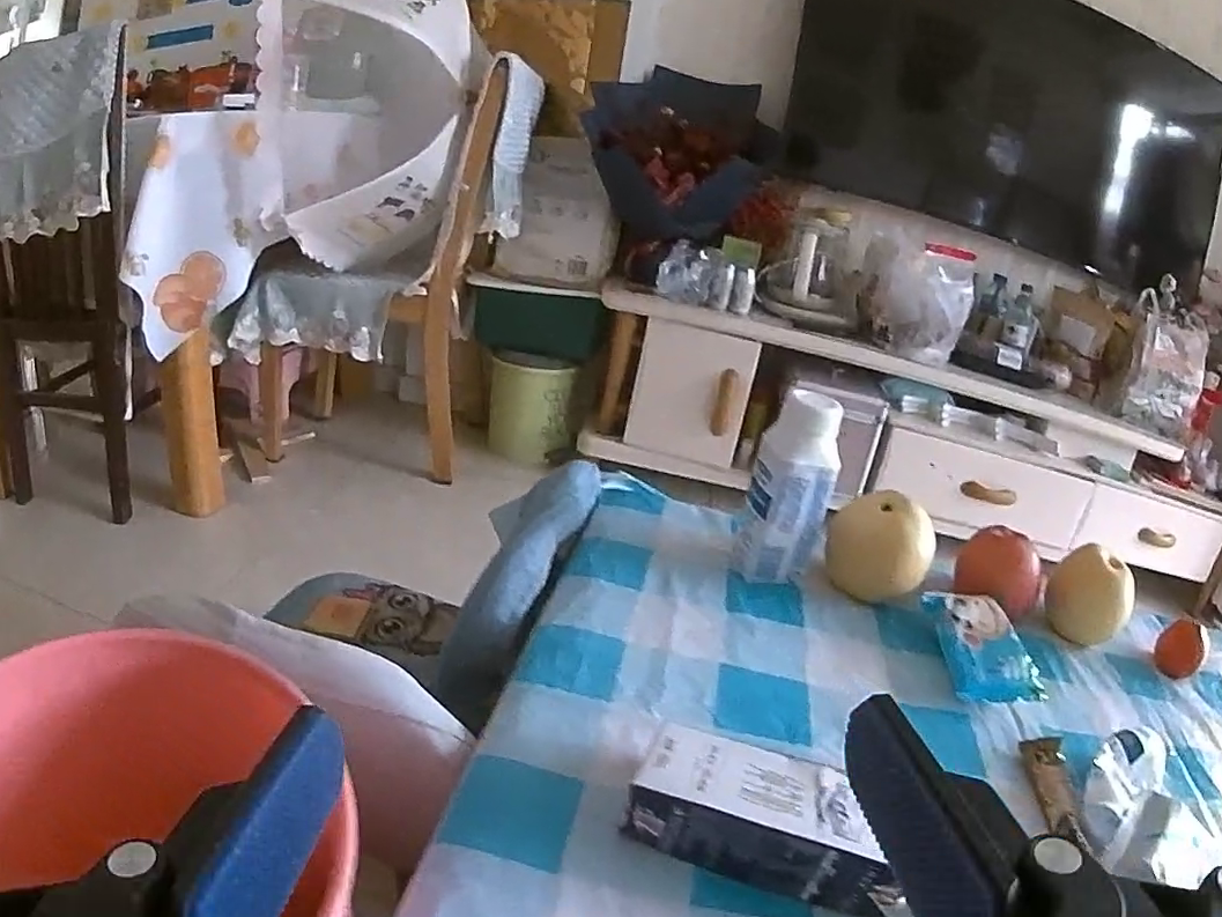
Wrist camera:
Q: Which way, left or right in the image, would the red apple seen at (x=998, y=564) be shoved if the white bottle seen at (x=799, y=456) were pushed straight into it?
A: right
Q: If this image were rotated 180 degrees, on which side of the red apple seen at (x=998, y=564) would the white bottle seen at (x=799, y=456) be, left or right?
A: right
